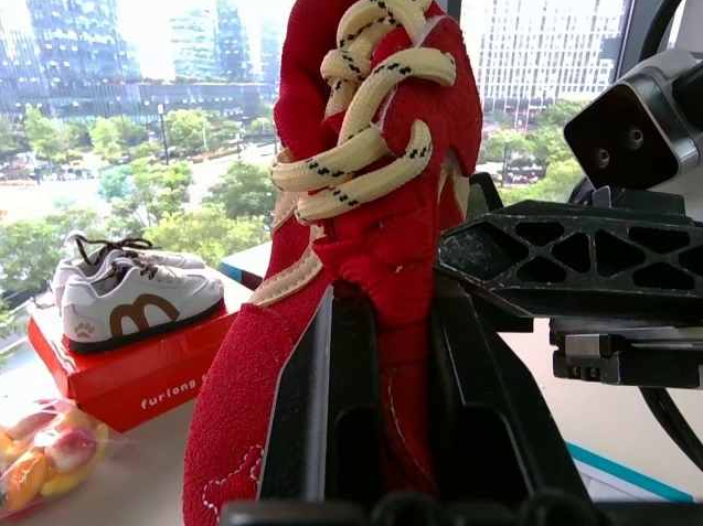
(1) Who's farther from the camera here, the red box @ (121,374) or the spot at pixel (14,498)?
Solution: The red box @ (121,374)
(2) Who's farther from the camera here, the spot at pixel (146,451) or the spot at pixel (599,365)?
Solution: The spot at pixel (146,451)
(3) Who's farther from the camera here, the spot at pixel (389,52) or the spot at pixel (624,365)?
Solution: The spot at pixel (624,365)
(4) Who's farther from the camera here, the spot at pixel (403,92) or the spot at pixel (140,482)?
Solution: The spot at pixel (140,482)
